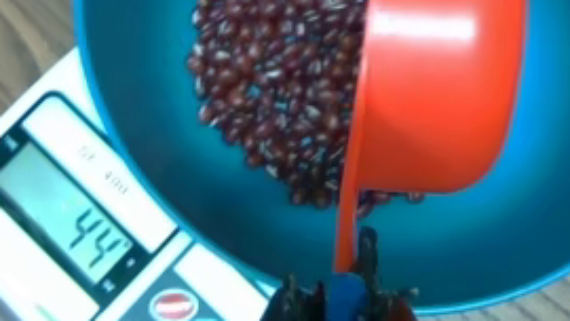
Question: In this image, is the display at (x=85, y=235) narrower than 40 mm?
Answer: Yes.

